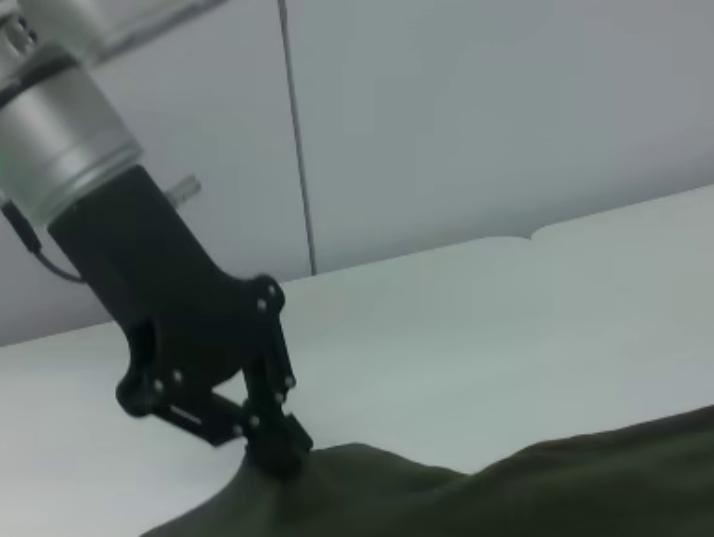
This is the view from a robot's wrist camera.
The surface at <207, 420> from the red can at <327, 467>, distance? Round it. I don't see the red can anywhere in the frame.
Guess how far the white wall at <500, 21> is from the lens. Round it. About 33in
What distance separates the surface at <480, 517> from the camera? Round it. About 19in
